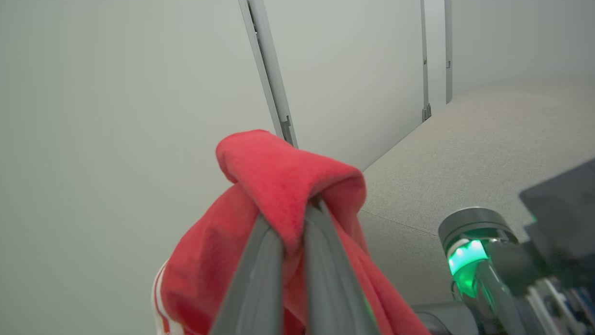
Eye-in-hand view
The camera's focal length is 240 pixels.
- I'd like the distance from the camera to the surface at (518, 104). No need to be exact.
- About 27 inches
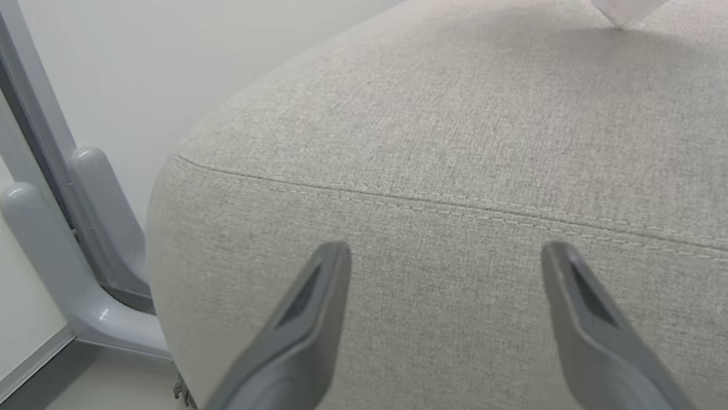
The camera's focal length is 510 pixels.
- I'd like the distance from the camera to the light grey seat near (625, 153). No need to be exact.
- About 9 inches
